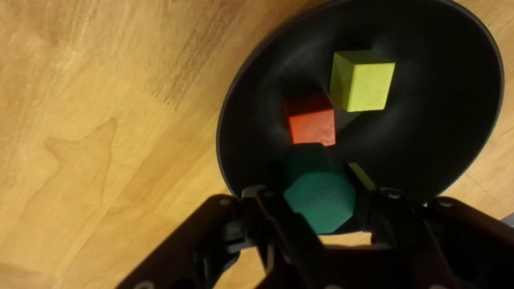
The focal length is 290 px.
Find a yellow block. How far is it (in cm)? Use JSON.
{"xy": [371, 86], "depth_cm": 19.8}
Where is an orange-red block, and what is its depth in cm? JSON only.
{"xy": [312, 126], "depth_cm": 21.1}
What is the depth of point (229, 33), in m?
0.200
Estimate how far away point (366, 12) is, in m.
0.188
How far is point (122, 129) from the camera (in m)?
0.235
